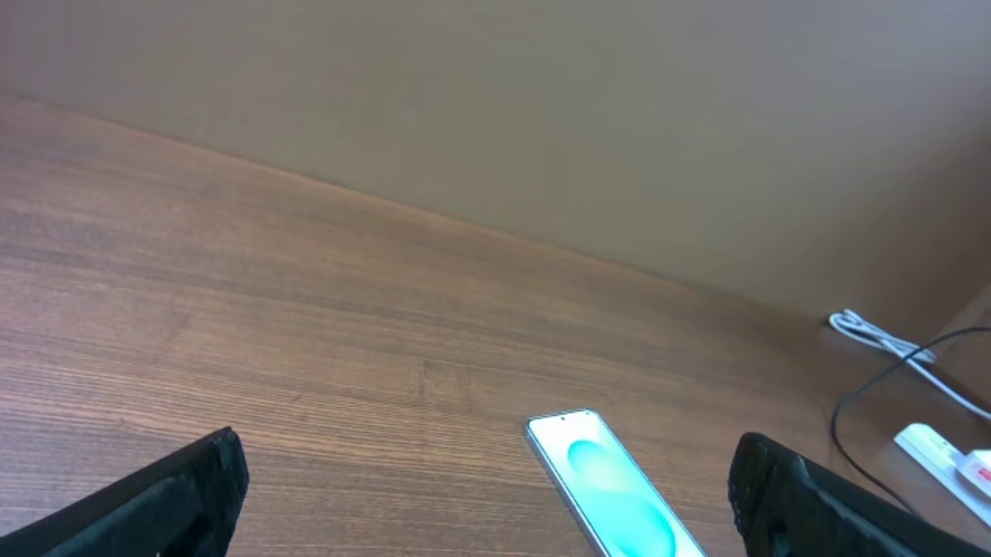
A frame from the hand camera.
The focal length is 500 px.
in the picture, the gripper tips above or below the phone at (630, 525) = above
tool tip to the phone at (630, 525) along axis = 14.5cm
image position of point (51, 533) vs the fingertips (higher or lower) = lower
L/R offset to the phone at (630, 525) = right by 8.6cm
